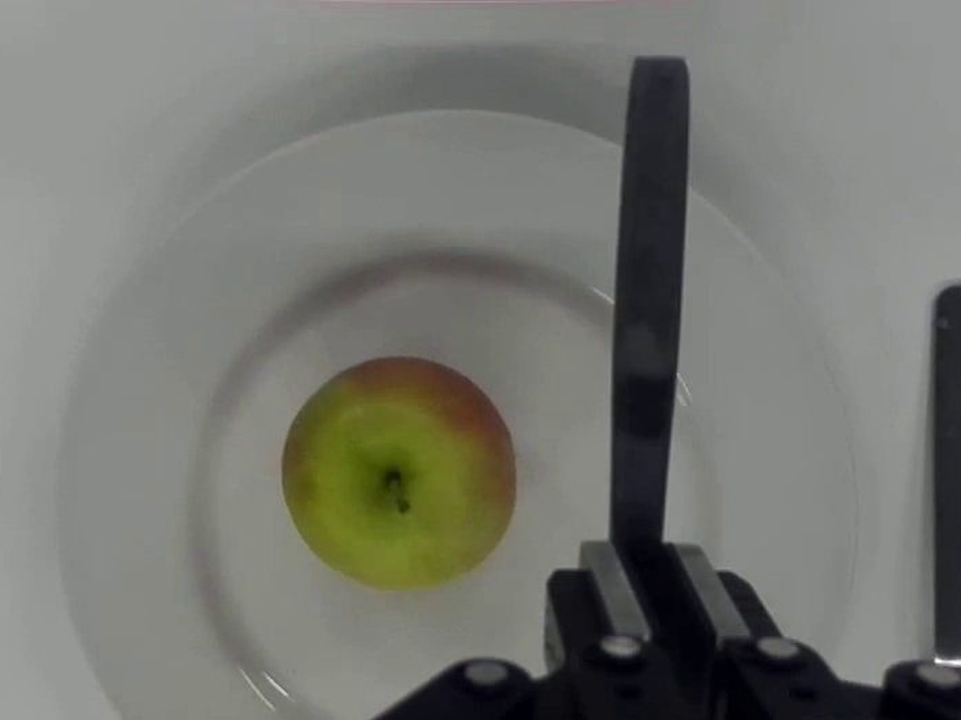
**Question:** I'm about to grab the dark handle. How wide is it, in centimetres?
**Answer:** Approx. 1.2 centimeters.

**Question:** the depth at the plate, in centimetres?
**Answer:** Approx. 31.1 centimeters.

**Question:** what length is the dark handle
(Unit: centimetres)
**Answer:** Approx. 8.4 centimeters.

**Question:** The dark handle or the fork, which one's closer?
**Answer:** The dark handle.

